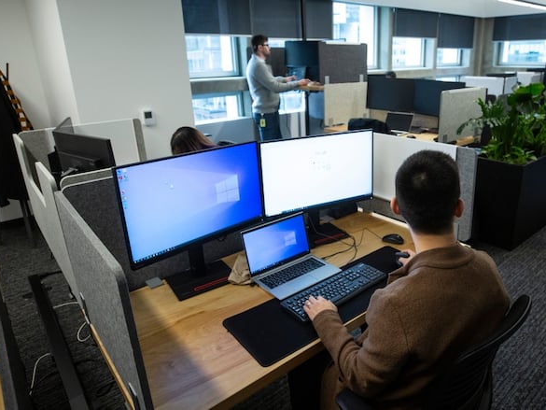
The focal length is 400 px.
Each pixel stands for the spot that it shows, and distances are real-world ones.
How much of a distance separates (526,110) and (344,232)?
6.65 ft

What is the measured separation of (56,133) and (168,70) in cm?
145

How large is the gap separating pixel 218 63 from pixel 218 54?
89 millimetres

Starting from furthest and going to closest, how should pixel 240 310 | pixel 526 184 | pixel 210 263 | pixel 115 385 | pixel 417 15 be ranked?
pixel 417 15, pixel 526 184, pixel 115 385, pixel 210 263, pixel 240 310

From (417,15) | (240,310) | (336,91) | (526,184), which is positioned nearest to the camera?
(240,310)

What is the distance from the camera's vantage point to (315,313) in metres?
1.09

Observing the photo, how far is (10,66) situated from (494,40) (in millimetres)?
7661

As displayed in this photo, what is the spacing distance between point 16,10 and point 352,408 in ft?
13.3

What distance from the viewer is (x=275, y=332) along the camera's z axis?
3.57 ft

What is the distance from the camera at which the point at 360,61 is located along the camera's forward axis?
454 cm

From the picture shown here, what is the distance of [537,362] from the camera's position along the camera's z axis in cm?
182

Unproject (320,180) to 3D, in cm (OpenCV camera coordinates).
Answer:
(18, -9, 154)

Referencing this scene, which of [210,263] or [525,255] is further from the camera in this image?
[525,255]

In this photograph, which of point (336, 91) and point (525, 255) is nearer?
point (525, 255)

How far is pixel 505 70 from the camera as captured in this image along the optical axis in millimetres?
7428

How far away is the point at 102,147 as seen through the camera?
1.60 metres

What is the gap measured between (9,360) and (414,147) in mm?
1431

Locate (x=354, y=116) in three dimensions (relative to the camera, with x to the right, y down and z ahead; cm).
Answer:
(85, -93, 421)

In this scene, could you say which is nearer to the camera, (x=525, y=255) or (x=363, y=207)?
(x=363, y=207)

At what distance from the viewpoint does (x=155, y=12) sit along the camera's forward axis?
117 inches

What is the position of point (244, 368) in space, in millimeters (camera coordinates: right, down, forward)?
(-69, 394, 979)

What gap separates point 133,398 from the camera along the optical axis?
847 millimetres

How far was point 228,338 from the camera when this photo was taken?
3.57 ft
